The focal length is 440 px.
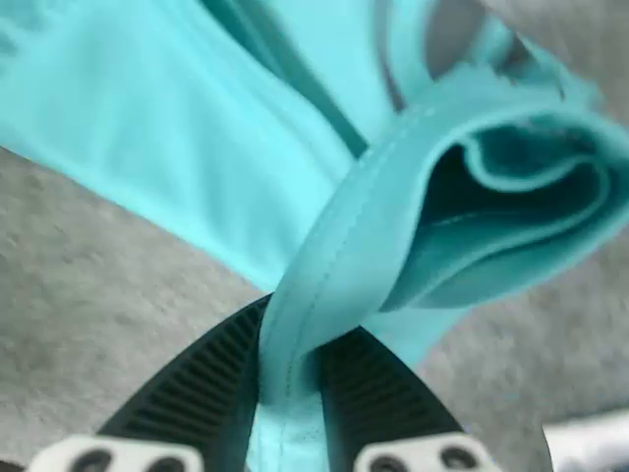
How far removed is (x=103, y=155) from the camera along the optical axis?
0.18 metres

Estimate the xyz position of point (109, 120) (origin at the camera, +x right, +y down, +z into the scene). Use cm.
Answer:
(-7.9, -4.3, 16.4)

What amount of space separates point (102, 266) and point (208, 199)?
0.216 feet

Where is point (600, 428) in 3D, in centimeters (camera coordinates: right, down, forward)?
(13.8, 9.6, 22.2)

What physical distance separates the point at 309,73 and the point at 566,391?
0.657 feet

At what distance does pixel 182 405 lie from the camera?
86mm

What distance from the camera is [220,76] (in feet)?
0.52

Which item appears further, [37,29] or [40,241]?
[40,241]

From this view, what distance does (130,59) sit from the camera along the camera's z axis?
0.508ft

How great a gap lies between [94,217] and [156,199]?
3.1cm

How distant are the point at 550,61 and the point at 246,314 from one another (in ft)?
0.45

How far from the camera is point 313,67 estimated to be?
0.15m

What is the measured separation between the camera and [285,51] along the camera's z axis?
0.15m

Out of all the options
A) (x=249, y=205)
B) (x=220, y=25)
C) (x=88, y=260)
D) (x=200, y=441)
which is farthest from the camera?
(x=88, y=260)

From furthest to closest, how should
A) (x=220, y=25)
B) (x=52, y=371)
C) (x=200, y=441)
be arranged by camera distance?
(x=52, y=371)
(x=220, y=25)
(x=200, y=441)

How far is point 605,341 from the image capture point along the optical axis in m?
0.21

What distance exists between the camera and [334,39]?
0.15m

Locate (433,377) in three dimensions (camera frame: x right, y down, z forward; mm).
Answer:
(55, 71, 224)

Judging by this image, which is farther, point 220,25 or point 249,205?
point 249,205

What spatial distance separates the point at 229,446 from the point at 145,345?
15.4cm

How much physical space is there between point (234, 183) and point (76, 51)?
70 millimetres

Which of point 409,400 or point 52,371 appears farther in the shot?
point 52,371

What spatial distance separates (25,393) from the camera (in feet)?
0.76
